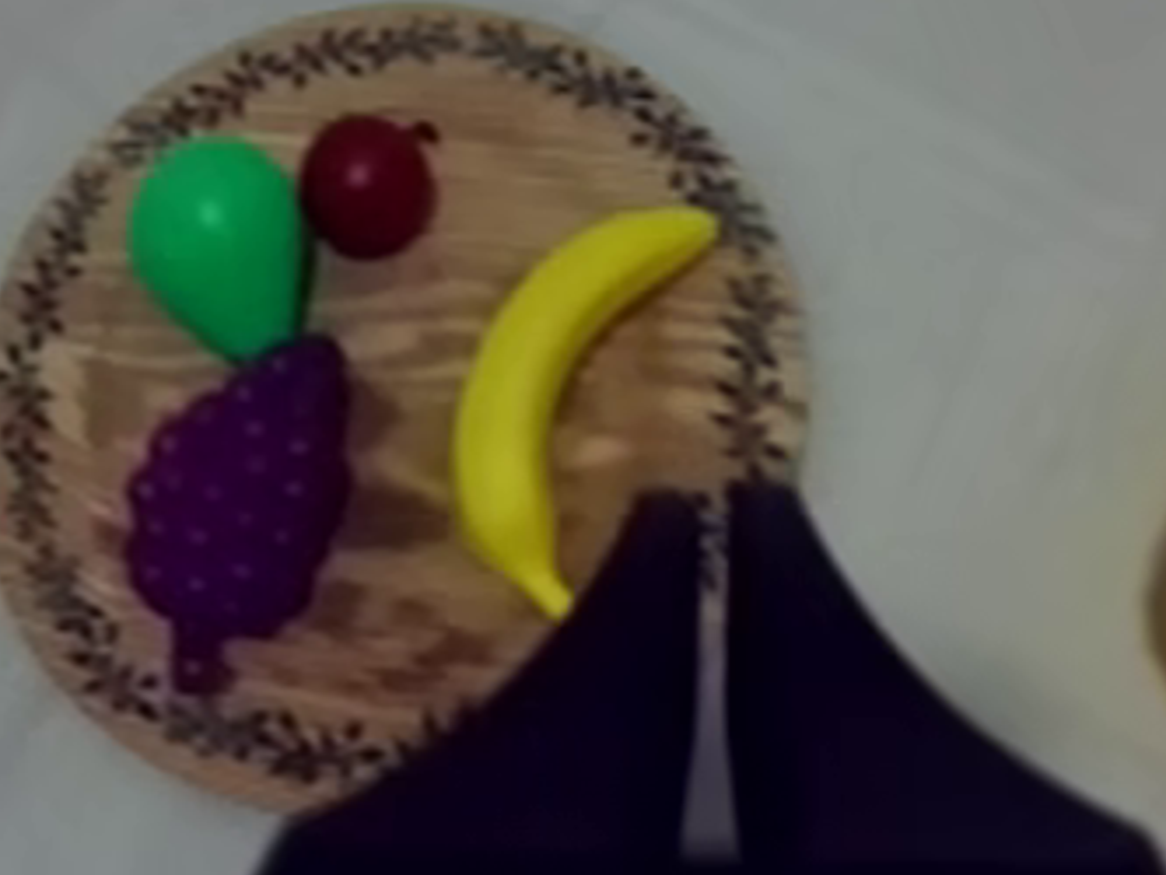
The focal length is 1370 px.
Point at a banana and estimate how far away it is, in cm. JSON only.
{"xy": [537, 400], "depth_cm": 42.9}
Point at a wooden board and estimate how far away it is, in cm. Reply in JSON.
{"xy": [397, 579], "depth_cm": 43.1}
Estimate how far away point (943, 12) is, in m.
0.545
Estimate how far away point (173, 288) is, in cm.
42.9
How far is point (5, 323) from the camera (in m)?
0.453
